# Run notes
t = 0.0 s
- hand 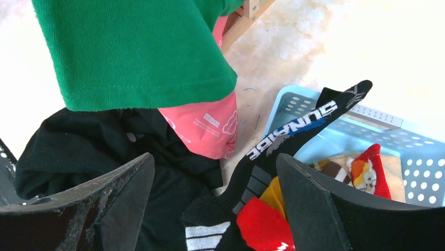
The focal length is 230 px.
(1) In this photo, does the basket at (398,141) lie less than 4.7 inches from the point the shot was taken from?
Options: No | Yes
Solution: No
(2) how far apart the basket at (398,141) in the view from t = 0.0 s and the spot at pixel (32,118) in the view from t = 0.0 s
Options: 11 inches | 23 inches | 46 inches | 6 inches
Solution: 23 inches
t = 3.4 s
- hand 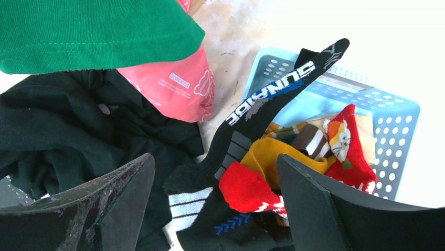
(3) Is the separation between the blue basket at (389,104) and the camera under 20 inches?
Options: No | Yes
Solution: Yes
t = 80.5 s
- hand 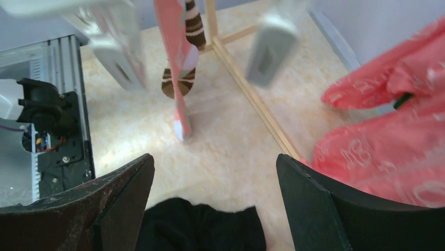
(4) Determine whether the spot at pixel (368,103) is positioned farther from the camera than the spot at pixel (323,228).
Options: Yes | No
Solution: Yes
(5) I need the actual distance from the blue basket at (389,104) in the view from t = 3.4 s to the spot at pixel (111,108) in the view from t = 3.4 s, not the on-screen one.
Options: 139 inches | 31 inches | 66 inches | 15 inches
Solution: 15 inches
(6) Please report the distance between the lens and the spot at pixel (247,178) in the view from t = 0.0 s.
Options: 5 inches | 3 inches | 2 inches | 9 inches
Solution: 9 inches
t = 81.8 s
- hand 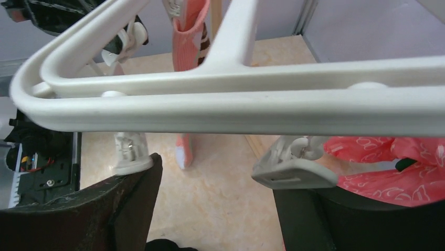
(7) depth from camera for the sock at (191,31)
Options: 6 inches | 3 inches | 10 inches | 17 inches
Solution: 10 inches
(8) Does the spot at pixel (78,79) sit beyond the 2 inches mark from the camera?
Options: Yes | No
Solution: Yes
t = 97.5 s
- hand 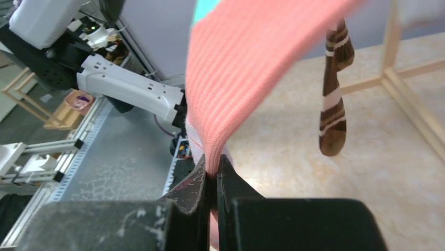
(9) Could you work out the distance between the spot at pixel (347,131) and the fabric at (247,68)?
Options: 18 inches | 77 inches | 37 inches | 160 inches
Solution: 18 inches
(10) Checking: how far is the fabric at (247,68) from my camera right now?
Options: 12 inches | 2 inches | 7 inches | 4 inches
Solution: 4 inches
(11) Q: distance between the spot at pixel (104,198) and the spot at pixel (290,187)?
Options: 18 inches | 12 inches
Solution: 18 inches
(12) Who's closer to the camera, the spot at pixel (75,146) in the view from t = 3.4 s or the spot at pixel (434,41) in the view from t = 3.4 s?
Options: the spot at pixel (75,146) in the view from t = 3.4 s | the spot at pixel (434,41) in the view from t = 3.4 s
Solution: the spot at pixel (75,146) in the view from t = 3.4 s
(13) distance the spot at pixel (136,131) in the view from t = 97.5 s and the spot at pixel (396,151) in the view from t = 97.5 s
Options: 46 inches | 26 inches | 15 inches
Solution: 26 inches
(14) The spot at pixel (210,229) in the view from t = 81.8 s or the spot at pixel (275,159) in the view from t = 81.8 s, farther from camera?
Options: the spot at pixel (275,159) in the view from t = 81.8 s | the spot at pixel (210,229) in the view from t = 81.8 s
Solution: the spot at pixel (210,229) in the view from t = 81.8 s
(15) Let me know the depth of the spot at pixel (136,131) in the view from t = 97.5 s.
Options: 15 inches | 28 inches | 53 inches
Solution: 28 inches
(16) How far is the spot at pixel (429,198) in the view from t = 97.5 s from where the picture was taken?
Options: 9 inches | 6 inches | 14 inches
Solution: 14 inches
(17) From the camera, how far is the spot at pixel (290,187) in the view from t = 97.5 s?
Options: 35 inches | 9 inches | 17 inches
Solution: 17 inches
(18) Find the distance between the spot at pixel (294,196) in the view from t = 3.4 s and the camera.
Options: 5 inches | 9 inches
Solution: 5 inches
